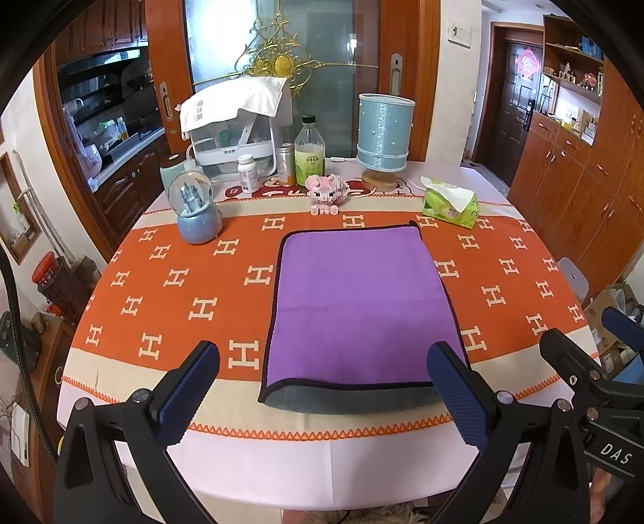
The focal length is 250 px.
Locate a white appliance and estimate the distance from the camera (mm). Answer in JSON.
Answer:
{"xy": [237, 129], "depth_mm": 577}

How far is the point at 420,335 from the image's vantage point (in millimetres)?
338

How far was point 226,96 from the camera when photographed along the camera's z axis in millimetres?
487

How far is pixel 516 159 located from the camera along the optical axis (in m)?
1.981

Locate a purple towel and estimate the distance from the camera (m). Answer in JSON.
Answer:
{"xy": [358, 306], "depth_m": 0.376}

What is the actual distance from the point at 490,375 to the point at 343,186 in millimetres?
477

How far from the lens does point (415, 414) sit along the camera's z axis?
26.5cm

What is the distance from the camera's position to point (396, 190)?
2.038ft

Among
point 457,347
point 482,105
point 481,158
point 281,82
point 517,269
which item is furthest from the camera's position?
point 481,158

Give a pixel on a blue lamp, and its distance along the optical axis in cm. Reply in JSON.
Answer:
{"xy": [384, 141], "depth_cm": 50.3}

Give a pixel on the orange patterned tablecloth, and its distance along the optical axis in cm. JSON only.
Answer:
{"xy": [168, 290], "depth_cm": 40.7}

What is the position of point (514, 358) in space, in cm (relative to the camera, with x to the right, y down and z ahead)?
(31.7, 13.9, 29.6)

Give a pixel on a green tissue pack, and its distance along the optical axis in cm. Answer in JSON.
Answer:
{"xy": [449, 204], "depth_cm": 48.1}

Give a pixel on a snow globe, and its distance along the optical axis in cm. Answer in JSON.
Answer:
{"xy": [197, 214], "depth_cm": 44.7}

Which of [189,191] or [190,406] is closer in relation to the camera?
[190,406]

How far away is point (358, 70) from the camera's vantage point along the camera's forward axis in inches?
22.90

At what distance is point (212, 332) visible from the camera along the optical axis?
353mm

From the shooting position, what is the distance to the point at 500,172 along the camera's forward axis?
232.5cm

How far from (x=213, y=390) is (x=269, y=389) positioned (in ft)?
0.312

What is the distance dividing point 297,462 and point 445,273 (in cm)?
39.4

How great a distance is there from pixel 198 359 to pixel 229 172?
72.5cm

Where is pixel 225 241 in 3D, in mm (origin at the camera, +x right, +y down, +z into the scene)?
(-201, -68, 496)

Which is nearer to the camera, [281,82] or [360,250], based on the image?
[360,250]
